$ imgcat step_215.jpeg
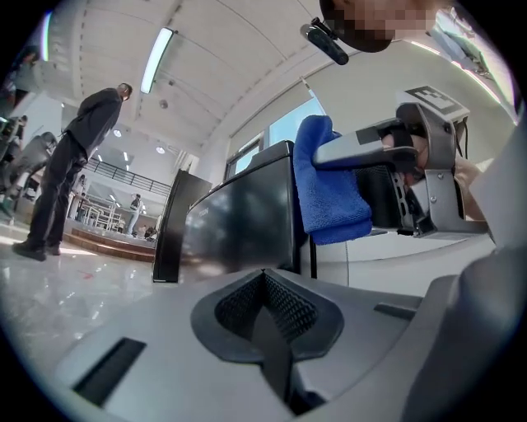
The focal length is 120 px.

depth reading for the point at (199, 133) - 264 cm
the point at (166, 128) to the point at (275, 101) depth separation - 66 cm
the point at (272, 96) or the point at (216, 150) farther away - the point at (216, 150)
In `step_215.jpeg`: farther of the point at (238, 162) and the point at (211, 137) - the point at (211, 137)
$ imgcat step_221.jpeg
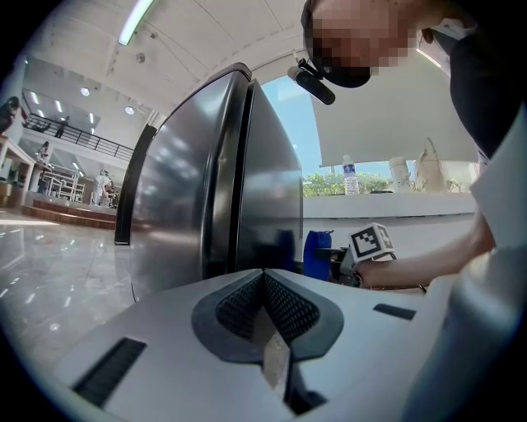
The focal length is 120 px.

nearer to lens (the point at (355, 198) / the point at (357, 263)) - the point at (357, 263)
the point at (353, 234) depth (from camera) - 22 cm
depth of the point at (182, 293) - 7 cm
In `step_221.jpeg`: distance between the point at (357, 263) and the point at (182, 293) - 28 cm
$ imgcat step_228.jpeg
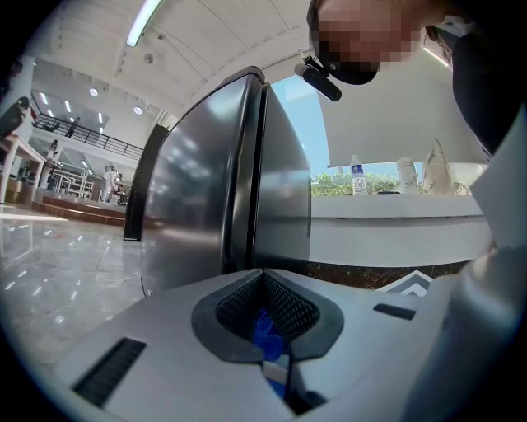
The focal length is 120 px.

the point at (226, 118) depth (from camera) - 13 cm
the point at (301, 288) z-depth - 7 cm
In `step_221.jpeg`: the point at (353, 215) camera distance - 49 cm
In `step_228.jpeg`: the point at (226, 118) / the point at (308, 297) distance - 19 cm
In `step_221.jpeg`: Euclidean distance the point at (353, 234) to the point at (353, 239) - 1 cm
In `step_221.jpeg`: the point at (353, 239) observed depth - 22 cm
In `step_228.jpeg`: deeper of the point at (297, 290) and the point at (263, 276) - the point at (263, 276)
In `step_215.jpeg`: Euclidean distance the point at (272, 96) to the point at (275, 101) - 13 cm
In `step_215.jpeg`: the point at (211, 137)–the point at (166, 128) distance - 122 cm
